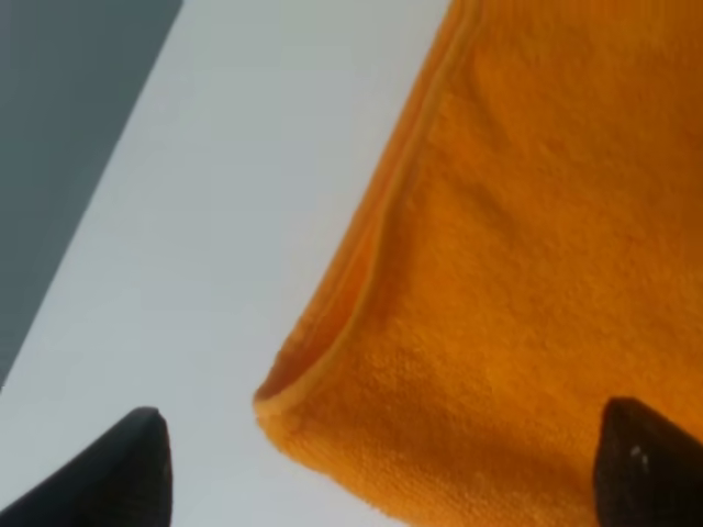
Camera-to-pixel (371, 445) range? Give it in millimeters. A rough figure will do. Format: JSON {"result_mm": 204}
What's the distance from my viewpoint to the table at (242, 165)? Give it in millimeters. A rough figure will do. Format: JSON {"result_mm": 259}
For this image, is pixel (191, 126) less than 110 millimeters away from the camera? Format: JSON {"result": false}
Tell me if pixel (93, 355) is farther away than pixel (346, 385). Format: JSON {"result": true}
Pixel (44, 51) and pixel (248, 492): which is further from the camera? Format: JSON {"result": "pixel (44, 51)"}
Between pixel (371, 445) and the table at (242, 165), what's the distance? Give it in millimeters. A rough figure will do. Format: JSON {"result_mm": 118}
